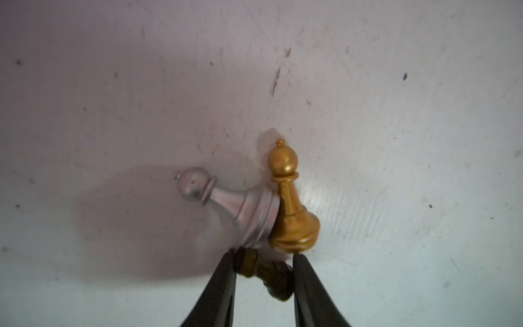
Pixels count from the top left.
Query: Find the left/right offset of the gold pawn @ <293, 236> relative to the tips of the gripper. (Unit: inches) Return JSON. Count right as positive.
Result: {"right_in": 0.5}
